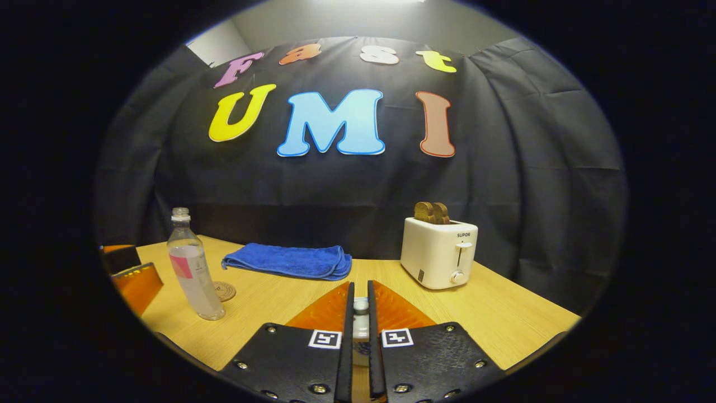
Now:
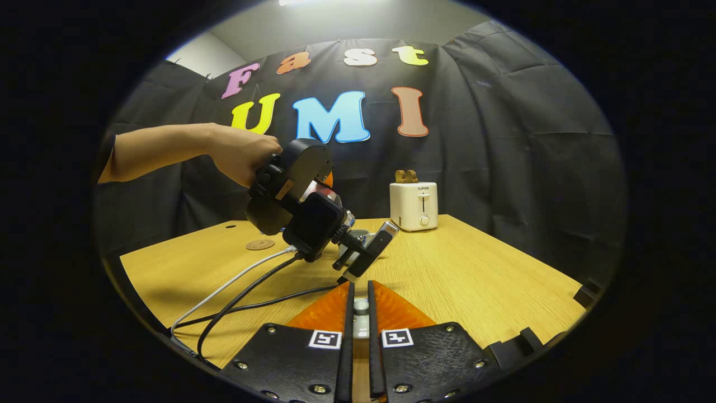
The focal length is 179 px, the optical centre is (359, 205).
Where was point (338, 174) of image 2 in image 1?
[335, 198]
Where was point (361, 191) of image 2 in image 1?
[364, 222]
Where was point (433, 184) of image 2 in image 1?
[473, 229]
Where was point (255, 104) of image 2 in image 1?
[245, 96]
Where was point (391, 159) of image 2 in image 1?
[407, 183]
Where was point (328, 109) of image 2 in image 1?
[332, 108]
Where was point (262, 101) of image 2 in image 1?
[253, 91]
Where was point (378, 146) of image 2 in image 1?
[393, 165]
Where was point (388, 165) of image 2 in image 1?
[402, 191]
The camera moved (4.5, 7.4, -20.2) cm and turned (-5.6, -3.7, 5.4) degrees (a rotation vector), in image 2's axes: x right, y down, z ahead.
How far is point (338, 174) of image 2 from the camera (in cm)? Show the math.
Same point in image 1: (335, 198)
Lens distortion: small
Corrected for the turn = (335, 198) rotated by (5.6, 3.7, -5.4) degrees = (345, 182)
Disparity in y = 182 - 174 = 8 px, too small to triangulate
Depth by eye ≈ 74.8 cm
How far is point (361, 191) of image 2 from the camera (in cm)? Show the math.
Same point in image 1: (364, 222)
Lens distortion: small
Corrected for the turn = (364, 222) rotated by (5.6, 3.7, -5.4) degrees = (376, 203)
Disparity in x = 376 - 361 = 15 px
Pixels from centre = 376 - 359 = 17 px
Depth = (focal length * move right - pixels from centre * move ahead) / disparity = (179 * 4.5 - 17 * (-20.2)) / 15 = (805.5 - (-343.4)) / 15 = 1148.9 / 15 = 76.6 cm
